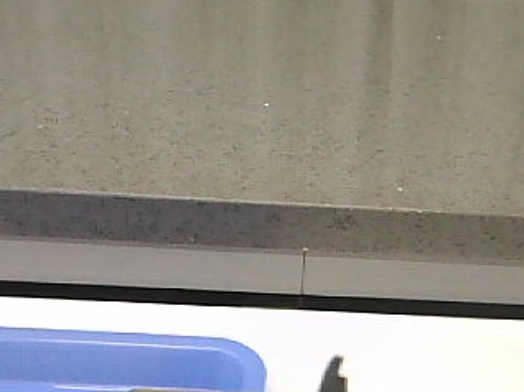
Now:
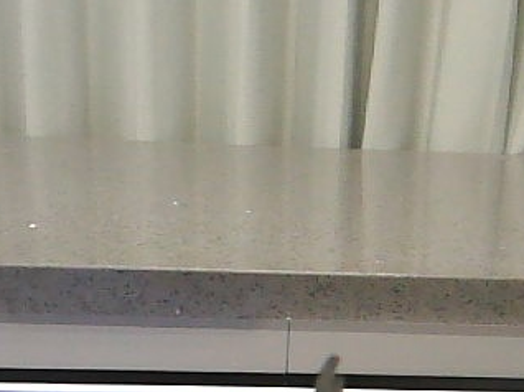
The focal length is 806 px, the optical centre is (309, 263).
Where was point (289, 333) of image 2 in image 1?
[304, 261]
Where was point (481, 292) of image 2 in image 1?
[506, 229]
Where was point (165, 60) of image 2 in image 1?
out of view
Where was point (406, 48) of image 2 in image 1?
out of view
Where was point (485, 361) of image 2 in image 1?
[504, 292]
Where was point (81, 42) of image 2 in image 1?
out of view
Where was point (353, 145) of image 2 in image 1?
out of view
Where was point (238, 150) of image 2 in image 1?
out of view
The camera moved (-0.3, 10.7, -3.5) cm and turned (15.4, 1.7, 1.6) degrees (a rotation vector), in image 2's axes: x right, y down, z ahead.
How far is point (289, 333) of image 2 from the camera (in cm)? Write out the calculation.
Same point in image 1: (304, 261)
Lens distortion: small
Corrected for the turn = (304, 261) rotated by (-15.4, -1.7, -1.6) degrees = (282, 483)
Parallax in y = 483 − 333 = 150 px
Pixels from centre = 483 − 263 = 220 px
Depth = (focal length × move down − pixels from centre × move ahead) / parallax = (806 × 10.7 − 220 × (-3.5)) / 150 = (8624.2 − (-770)) / 150 = 9394.2 / 150 = 62.6 cm
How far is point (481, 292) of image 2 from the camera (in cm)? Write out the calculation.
Same point in image 1: (506, 229)
Lens distortion: small
Corrected for the turn = (506, 229) rotated by (-15.4, -1.7, -1.6) degrees = (487, 443)
Parallax in y = 443 − 292 = 151 px
Pixels from centre = 443 − 263 = 180 px
Depth = (focal length × move down − pixels from centre × move ahead) / parallax = (806 × 10.7 − 180 × (-3.5)) / 151 = (8624.2 − (-630)) / 151 = 9254.2 / 151 = 61.3 cm
